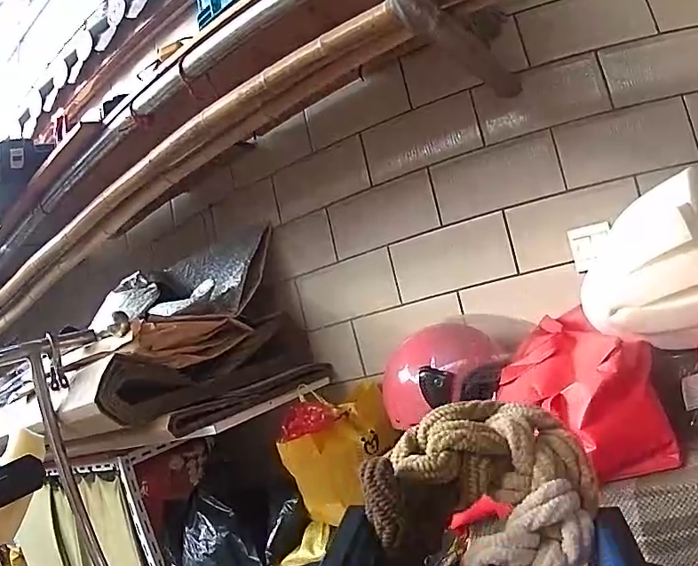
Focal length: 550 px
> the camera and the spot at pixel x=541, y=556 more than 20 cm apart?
No
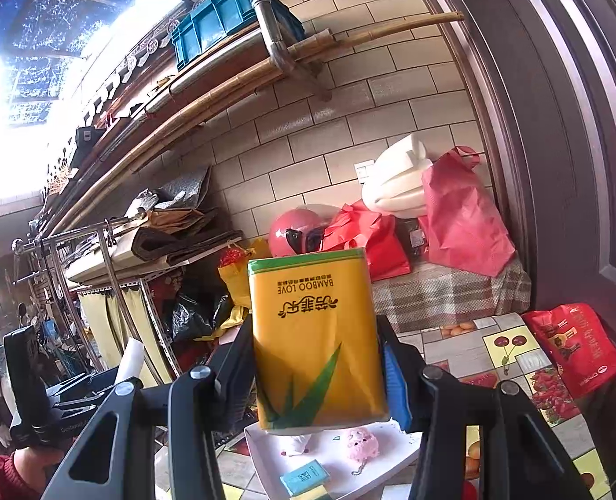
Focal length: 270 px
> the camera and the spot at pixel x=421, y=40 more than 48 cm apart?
Yes
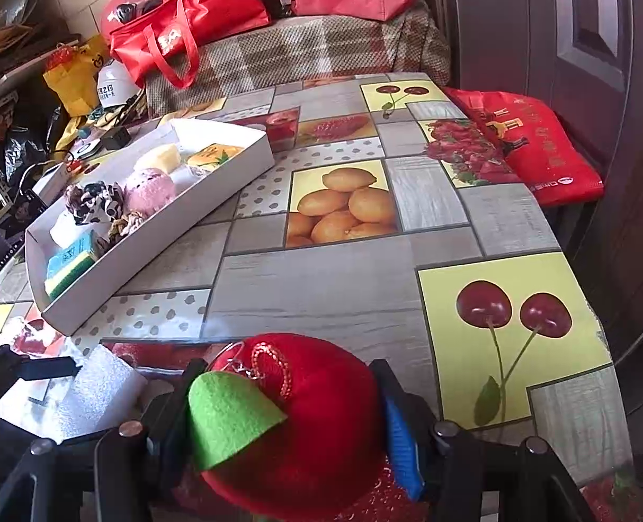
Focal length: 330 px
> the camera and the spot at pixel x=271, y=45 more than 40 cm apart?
Yes
